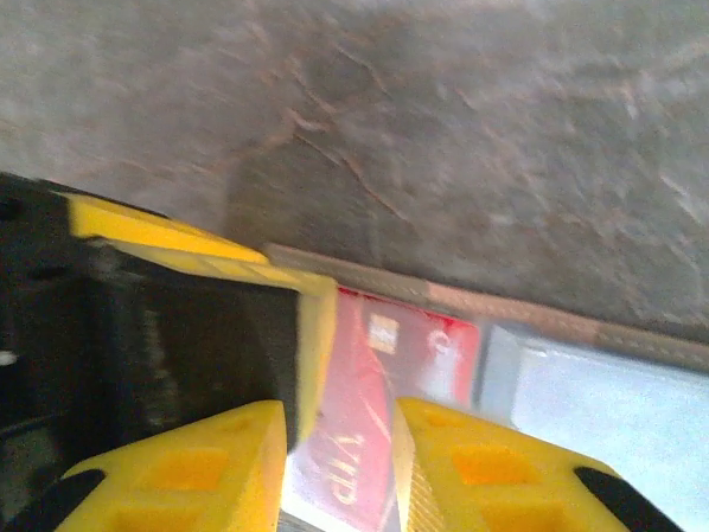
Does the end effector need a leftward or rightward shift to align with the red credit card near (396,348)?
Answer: right
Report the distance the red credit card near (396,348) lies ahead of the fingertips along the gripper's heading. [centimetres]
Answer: 3.9 cm
